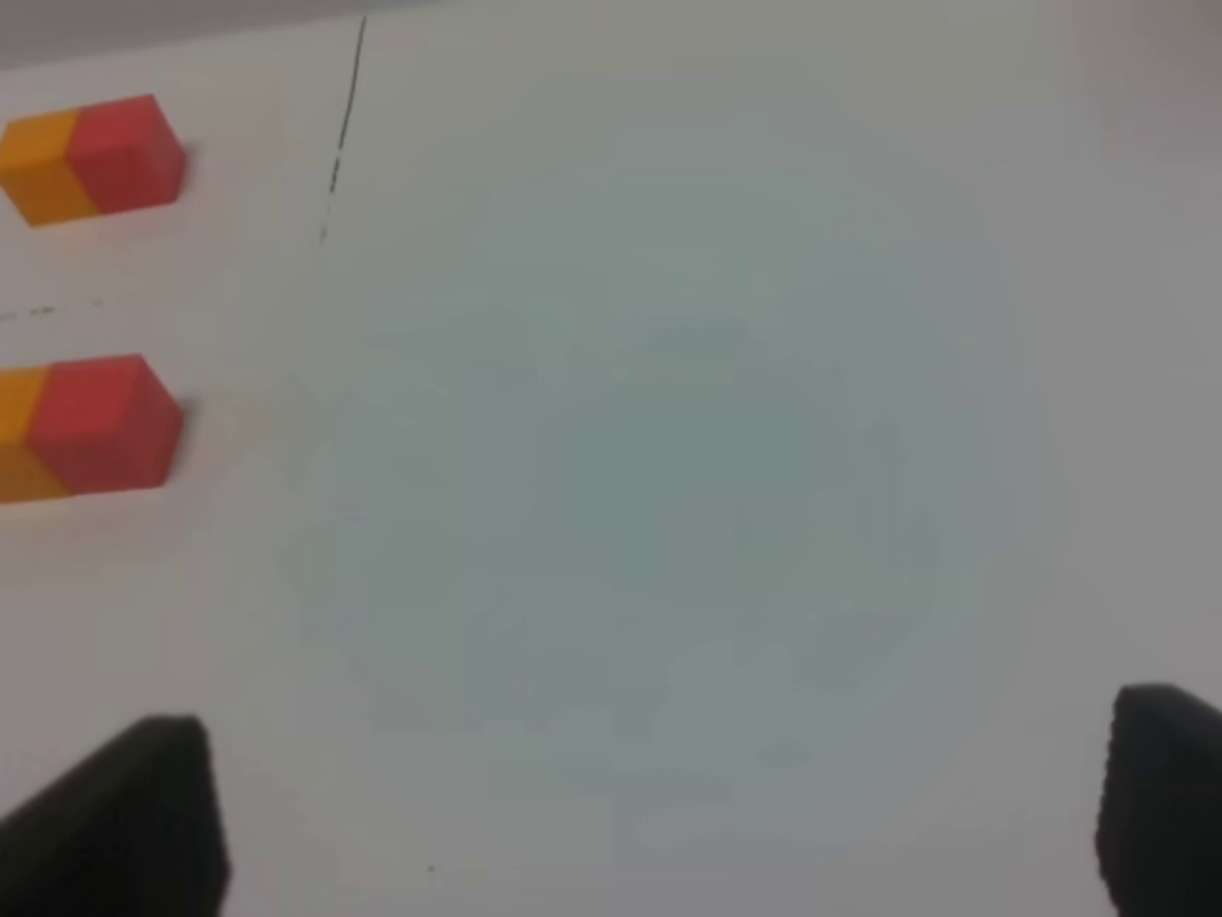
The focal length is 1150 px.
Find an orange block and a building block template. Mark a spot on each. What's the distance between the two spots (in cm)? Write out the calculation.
Orange block: pixel (41, 182), depth ≈ 59.0 cm
Building block template: pixel (107, 157), depth ≈ 58.2 cm
Offset across the image ≈ 3.9 cm
Depth offset = 59.0 − 58.2 = 0.8 cm
Straight-line distance = √(offset across the image² + depth offset²) = √(3.9² + 0.8²) = 4.0 cm
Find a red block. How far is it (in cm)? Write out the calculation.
Location: (107, 421)
Edges: (98, 360), (111, 490)
Size in pixels = √((111 − 98)² + (490 − 360)²) = 131 px
Physical size ≈ 5.3 cm
Distance from the camera = focal length × physical size / size in pixels = 1150 × 5.3 / 131 = 46.5 cm
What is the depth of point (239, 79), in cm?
67.4
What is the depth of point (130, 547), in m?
0.46
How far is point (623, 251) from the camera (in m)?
0.53
